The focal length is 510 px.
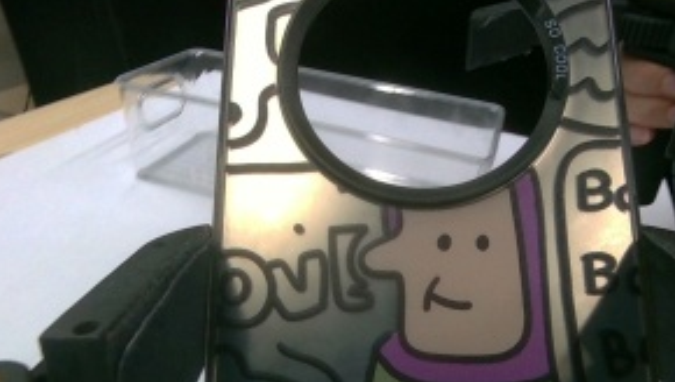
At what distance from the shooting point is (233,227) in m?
0.083

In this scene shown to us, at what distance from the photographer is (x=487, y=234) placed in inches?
3.12

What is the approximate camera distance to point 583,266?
0.253 feet

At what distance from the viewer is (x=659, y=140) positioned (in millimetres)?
242

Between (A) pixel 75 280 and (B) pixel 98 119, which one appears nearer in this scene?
(A) pixel 75 280

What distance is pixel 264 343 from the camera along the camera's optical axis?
0.077 m

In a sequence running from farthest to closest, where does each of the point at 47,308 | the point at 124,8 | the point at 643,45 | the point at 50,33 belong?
the point at 124,8 → the point at 50,33 → the point at 47,308 → the point at 643,45

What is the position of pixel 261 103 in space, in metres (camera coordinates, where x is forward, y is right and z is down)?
(0.090, -0.013, -0.015)

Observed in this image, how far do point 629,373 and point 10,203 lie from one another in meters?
0.373

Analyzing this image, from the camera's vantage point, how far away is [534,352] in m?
0.074

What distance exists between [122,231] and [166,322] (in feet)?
0.911

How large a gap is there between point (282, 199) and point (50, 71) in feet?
4.530

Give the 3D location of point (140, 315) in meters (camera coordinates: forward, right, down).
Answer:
(0.064, -0.025, 0.016)

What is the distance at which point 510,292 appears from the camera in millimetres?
76

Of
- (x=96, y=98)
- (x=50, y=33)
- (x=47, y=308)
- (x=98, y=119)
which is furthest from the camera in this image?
(x=50, y=33)

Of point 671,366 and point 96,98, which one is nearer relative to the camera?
point 671,366

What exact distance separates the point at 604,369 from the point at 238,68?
7.9cm

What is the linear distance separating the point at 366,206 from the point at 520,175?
2.6 centimetres

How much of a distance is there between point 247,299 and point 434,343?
0.097 ft

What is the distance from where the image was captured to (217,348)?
3.07 inches

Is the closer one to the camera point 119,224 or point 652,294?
point 652,294

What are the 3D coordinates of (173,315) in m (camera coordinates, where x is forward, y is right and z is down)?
(0.071, -0.023, 0.018)

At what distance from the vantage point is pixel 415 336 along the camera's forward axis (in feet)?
0.248
